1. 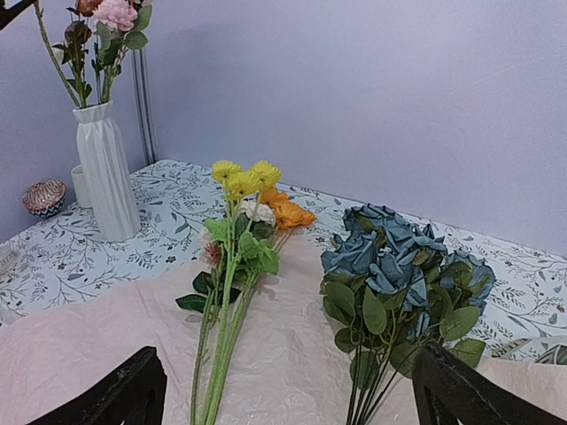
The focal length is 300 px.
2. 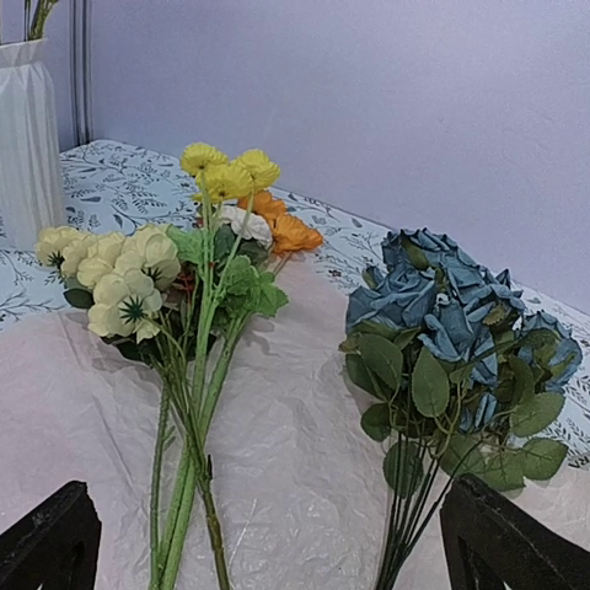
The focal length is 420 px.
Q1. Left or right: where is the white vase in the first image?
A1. Left

